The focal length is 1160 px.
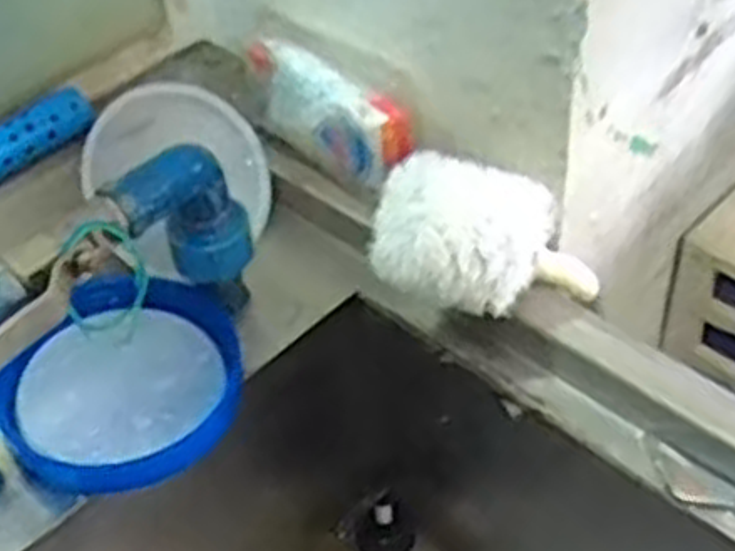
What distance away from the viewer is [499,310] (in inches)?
22.82

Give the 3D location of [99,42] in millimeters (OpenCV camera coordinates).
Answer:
(-155, -135, 666)

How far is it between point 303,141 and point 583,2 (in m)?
0.207

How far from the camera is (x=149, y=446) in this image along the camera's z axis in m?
0.562

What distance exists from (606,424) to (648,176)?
16.8 cm

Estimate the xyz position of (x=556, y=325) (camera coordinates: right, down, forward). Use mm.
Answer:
(94, 25, 583)

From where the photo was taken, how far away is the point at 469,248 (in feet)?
1.819

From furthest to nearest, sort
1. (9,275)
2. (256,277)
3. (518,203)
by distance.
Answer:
1. (256,277)
2. (518,203)
3. (9,275)

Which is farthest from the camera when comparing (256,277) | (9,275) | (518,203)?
(256,277)

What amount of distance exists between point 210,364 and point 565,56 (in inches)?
9.22

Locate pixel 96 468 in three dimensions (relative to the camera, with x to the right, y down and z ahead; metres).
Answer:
(-0.130, 0.093, 0.555)

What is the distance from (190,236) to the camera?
1.948 ft

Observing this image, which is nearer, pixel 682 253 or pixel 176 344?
pixel 176 344

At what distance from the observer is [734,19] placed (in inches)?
25.78

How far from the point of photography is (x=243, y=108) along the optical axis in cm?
68.6

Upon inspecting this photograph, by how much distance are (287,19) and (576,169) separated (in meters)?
0.187

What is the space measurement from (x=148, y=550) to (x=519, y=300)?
433 millimetres

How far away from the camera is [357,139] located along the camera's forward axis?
2.077 feet

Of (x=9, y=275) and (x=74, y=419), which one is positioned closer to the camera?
(x=9, y=275)

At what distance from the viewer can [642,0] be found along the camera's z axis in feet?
1.847

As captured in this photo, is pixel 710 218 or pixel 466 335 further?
pixel 710 218

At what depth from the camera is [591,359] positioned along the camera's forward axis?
575 millimetres

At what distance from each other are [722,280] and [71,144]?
42.4 cm
